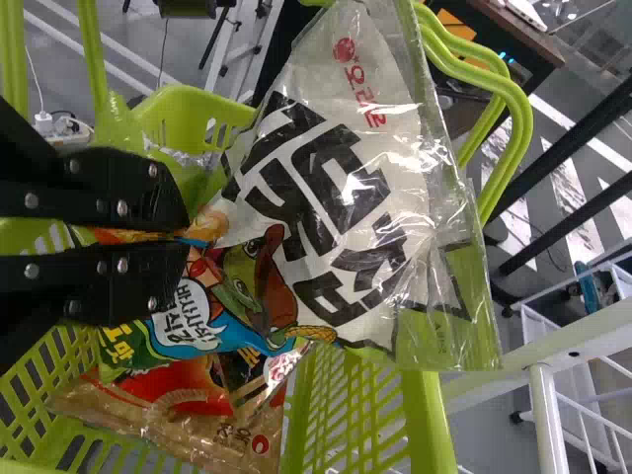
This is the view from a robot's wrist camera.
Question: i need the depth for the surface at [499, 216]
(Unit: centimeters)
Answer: about 229.9 cm

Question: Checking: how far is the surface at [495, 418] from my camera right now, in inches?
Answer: about 59.8 in

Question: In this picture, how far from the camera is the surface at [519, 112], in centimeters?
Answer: about 18.0 cm

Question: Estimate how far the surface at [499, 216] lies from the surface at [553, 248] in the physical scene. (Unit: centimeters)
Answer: about 48.5 cm

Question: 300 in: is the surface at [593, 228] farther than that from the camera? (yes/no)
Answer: no

